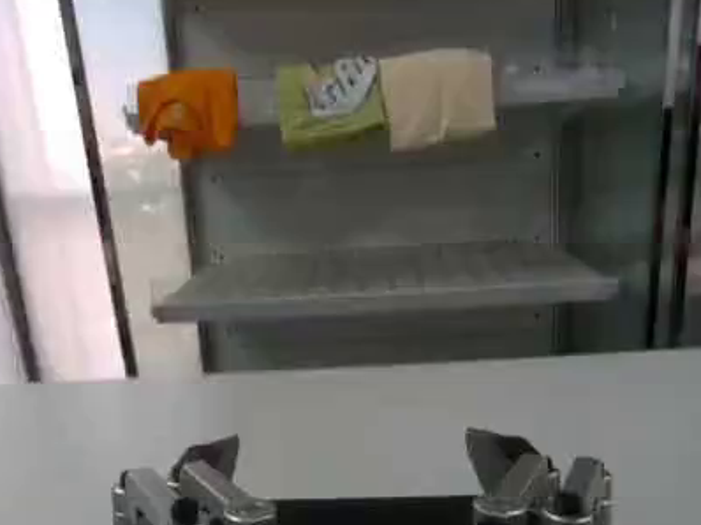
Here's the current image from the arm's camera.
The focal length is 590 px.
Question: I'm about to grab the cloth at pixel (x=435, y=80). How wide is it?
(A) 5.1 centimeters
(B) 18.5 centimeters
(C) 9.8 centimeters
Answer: B

